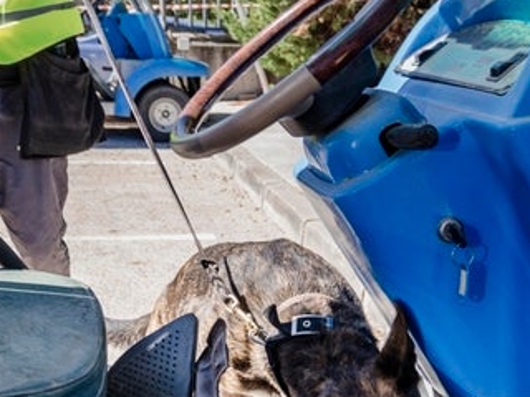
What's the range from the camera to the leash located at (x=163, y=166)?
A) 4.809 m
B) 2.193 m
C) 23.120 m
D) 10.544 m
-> B
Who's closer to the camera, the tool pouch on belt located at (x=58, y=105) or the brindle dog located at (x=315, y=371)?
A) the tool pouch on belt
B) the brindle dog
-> B
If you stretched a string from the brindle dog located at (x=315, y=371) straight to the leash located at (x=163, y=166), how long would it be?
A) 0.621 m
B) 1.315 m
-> A
